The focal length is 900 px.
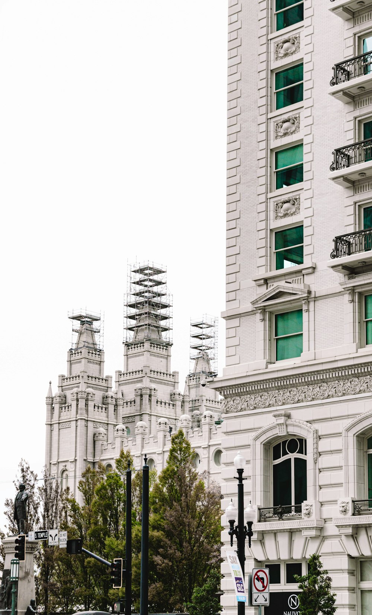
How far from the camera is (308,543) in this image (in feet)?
96.6

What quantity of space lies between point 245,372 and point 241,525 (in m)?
9.46

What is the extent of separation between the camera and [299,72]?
34531 mm

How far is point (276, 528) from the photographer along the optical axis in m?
30.2

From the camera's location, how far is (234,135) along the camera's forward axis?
3591 centimetres

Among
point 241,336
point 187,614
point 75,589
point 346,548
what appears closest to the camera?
point 346,548

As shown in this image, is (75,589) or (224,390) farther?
(75,589)

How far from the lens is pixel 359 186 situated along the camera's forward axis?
31156mm

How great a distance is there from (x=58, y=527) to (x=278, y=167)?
43356 millimetres

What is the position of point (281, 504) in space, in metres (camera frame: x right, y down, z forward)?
(3.32, 6.83, 31.25)

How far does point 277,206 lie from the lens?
33.8m

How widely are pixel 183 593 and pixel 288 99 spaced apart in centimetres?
2992

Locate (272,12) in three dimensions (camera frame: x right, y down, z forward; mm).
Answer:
(3462, -11764, 35906)

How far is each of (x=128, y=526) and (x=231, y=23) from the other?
67.9 feet

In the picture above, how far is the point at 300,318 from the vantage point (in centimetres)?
3206

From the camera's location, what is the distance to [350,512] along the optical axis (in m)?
28.4

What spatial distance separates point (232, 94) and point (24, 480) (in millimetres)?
47723

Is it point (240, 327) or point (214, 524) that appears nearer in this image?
point (240, 327)

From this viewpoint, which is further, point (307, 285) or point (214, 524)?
point (214, 524)

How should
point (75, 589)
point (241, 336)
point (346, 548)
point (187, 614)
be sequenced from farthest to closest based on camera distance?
point (75, 589), point (187, 614), point (241, 336), point (346, 548)

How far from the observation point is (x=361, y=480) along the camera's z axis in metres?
28.8

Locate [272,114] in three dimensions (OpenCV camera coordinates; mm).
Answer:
(3339, -7446, 34781)

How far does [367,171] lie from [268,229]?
16.2 ft
